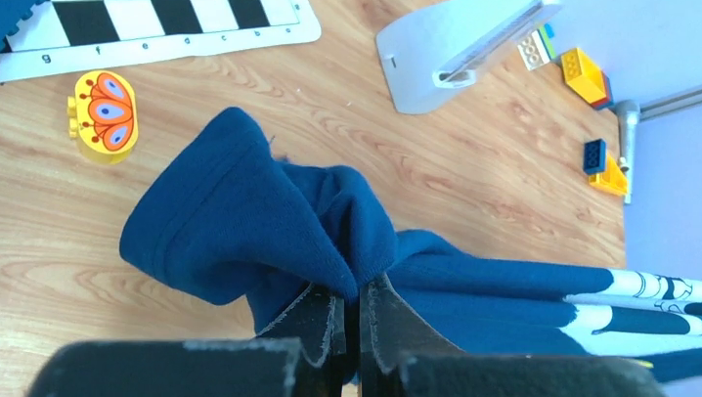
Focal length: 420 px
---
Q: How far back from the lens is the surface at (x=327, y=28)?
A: about 48.8 cm
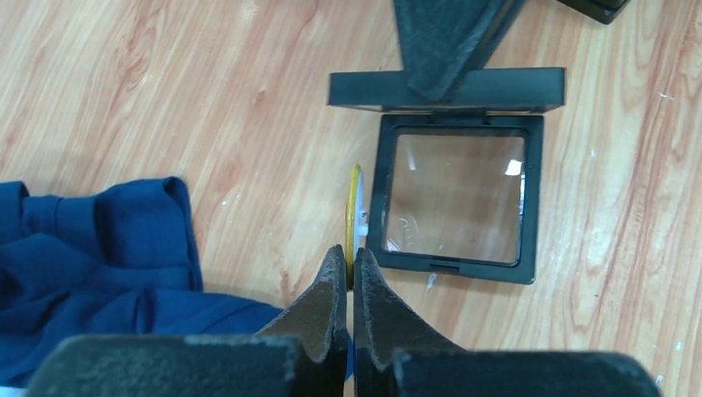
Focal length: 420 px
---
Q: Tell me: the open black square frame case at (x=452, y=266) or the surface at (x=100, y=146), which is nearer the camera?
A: the open black square frame case at (x=452, y=266)
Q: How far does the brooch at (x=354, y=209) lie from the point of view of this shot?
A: about 13.7 cm
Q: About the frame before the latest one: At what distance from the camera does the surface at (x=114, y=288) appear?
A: about 31.9 cm
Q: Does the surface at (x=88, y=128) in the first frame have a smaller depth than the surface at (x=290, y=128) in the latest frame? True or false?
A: false
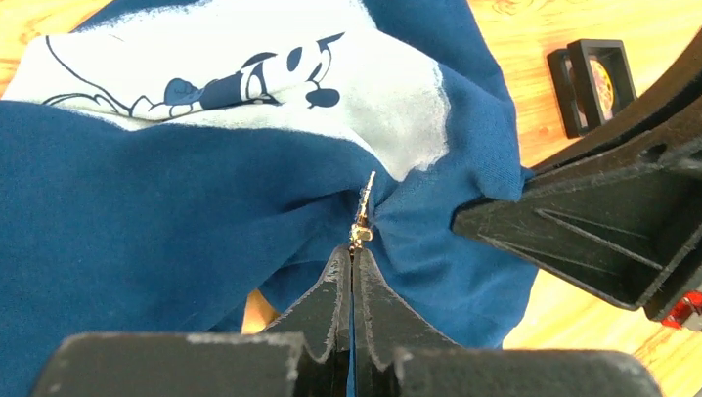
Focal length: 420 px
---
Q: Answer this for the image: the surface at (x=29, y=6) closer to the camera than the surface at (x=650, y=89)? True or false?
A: false
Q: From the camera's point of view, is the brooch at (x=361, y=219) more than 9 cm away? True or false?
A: true
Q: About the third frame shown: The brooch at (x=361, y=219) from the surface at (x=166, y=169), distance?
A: about 8.8 cm
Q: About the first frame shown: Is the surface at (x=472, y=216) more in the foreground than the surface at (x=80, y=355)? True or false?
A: false
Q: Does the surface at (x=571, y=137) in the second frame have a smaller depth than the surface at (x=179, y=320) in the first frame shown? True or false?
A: true
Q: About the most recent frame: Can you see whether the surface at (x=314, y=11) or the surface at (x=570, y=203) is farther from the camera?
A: the surface at (x=314, y=11)
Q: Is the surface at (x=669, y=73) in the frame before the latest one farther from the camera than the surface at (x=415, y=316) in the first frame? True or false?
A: true
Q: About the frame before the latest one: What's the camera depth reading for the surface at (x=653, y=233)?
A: about 17.1 cm
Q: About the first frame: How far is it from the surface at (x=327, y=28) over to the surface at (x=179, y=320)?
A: about 34.7 cm
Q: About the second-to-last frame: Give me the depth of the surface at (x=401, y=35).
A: about 11.7 cm
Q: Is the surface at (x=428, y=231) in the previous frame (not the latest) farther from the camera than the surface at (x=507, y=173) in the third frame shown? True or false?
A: true
